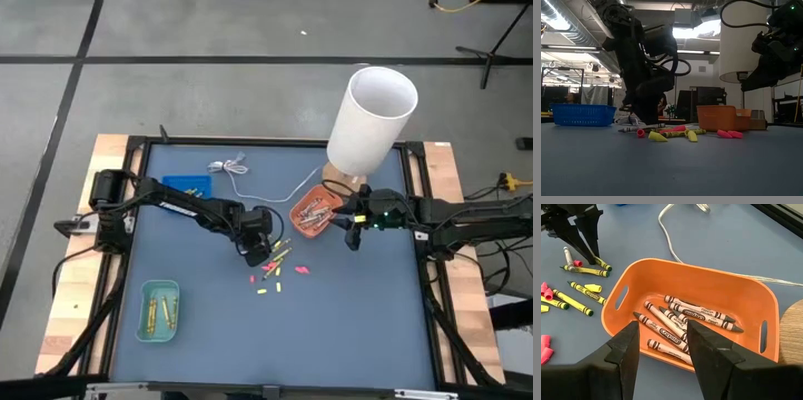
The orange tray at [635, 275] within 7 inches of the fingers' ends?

yes

